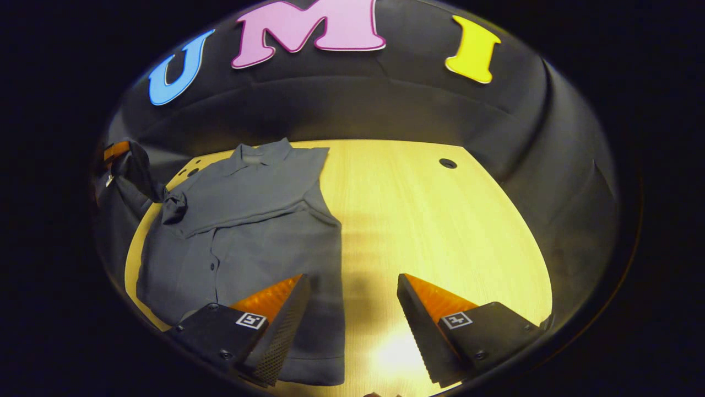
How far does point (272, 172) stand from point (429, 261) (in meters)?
0.395

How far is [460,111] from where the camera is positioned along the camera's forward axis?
373mm

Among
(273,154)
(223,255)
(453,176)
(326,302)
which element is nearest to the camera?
(326,302)

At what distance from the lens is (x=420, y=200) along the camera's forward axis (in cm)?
32.6

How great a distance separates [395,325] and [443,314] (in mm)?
134

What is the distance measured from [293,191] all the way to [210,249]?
0.672 feet

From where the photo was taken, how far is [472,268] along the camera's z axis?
0.694ft

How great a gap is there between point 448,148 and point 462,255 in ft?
1.403

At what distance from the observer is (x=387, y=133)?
499 mm

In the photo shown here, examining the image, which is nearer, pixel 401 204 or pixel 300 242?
pixel 300 242

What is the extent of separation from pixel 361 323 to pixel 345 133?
527 millimetres

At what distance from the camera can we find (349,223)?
289 mm

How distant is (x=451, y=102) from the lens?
1.159 ft

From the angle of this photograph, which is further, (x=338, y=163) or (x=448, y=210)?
(x=338, y=163)

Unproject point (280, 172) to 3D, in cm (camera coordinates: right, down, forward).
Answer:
(-17.3, -8.0, 38.8)

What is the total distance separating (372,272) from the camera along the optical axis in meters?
0.223

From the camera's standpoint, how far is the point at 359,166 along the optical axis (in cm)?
41.9

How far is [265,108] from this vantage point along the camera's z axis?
14.91 inches

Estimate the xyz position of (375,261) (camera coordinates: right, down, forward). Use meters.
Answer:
(0.031, 0.093, 0.237)

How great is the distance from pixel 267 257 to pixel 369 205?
0.664 feet

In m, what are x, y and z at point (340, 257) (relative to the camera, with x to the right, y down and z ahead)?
(-0.018, 0.084, 0.227)

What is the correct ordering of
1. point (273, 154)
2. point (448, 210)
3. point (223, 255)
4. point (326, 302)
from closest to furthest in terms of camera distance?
point (326, 302) → point (223, 255) → point (448, 210) → point (273, 154)

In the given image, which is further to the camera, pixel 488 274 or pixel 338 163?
pixel 338 163
